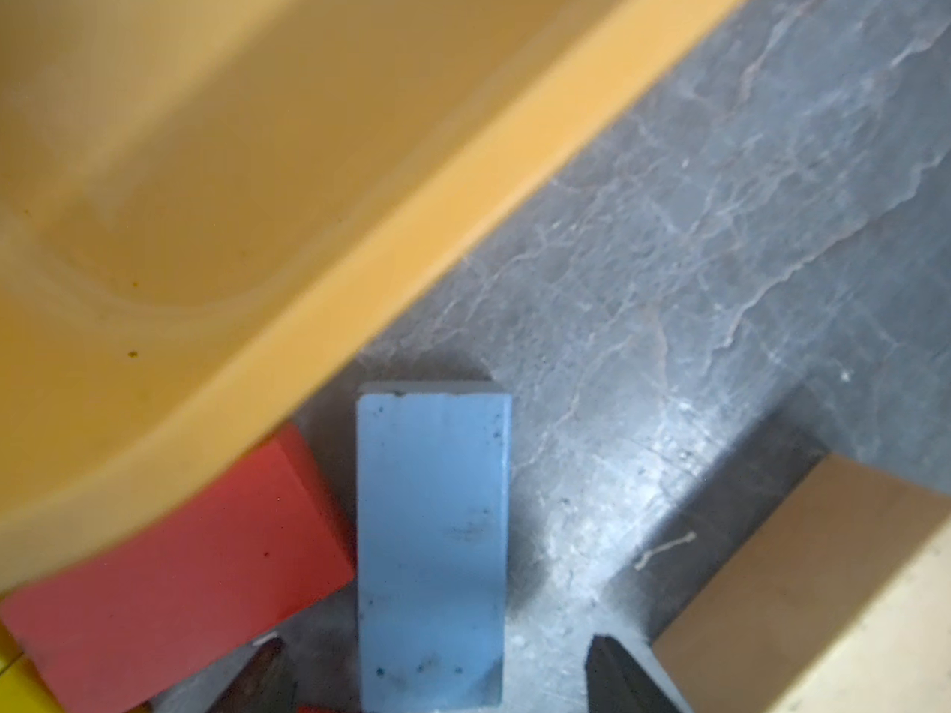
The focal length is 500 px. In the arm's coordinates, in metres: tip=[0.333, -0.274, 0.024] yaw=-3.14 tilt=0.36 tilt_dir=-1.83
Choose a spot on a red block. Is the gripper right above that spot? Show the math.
Red block: pixel (176, 579)
Spot straight below the gripper: (439, 640)
Error right in the picture ≈ -0.048 m
Error up in the picture ≈ 0.013 m
Picture right, in the arm's axes = (cos(yaw), sin(yaw)) = (cos(-3.14), sin(-3.14)) = (-1.000, -0.002)
Picture up, in the arm's axes = (-sin(yaw), cos(yaw)) = (0.002, -1.000)
Move = error right · picture right + error up · picture up = -0.048 · (-1.000, -0.002) + 0.013 · (0.002, -1.000) = (0.048, -0.013) m
New position = tip + move = (0.333, -0.274) + (0.048, -0.013) = (0.381, -0.287) m
Length of the move = √(0.048² + (-0.013)²) = 0.050 m
Lined up (within 0.02 m)? 0.050 ≥ 0.02, so no
